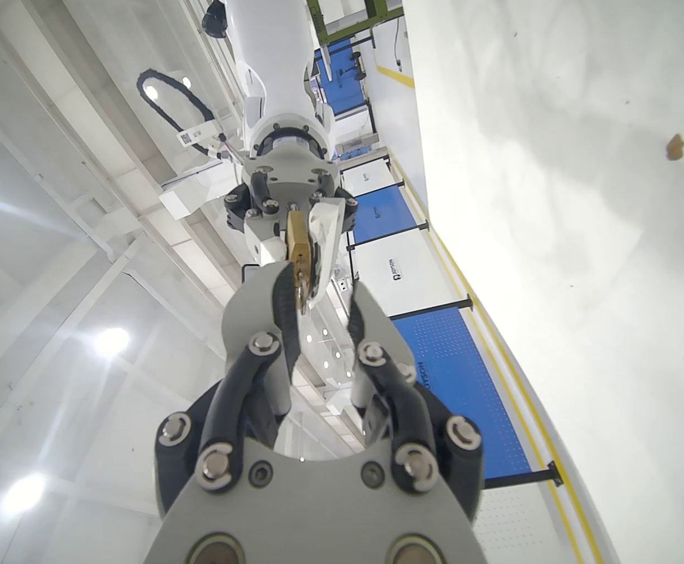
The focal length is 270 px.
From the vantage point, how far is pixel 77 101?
8.885 ft

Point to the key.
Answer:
(303,295)

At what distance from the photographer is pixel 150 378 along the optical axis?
10.103 ft

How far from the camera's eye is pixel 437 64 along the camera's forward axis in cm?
43.3

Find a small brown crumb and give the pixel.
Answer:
[677,146]

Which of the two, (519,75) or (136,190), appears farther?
(136,190)

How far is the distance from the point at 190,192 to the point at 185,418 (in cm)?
443.7

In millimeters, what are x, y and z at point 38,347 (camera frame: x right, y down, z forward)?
(-2822, 609, 2085)

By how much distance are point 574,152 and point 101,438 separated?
3.868m

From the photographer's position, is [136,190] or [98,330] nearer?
[98,330]

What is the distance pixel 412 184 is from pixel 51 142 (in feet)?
15.040

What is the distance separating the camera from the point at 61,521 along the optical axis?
6.229 feet

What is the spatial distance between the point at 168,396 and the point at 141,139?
3.735m

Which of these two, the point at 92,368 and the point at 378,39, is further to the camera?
the point at 378,39

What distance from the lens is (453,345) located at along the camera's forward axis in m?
2.359

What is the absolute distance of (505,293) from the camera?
0.409m

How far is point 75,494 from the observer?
206.9 centimetres

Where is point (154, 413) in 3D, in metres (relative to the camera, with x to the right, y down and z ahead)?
(-2.331, 1.635, 3.025)

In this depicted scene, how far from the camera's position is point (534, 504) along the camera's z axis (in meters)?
1.491
